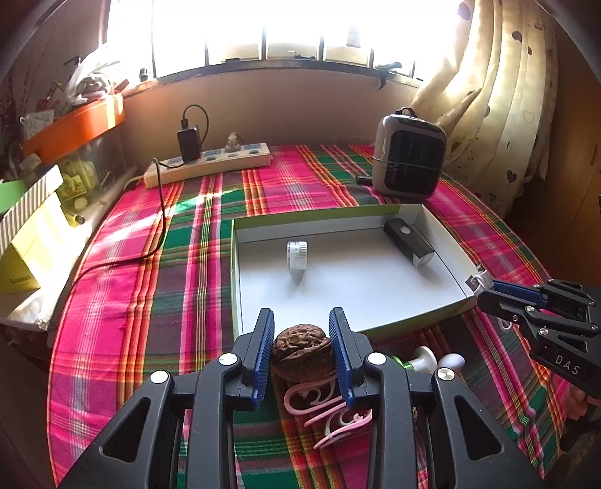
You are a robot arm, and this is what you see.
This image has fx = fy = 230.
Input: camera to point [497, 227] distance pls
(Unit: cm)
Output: Roughly 32.1 centimeters
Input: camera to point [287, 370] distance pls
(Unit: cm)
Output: Roughly 9.4 centimeters
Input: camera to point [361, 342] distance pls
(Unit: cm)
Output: Roughly 8.7 centimeters
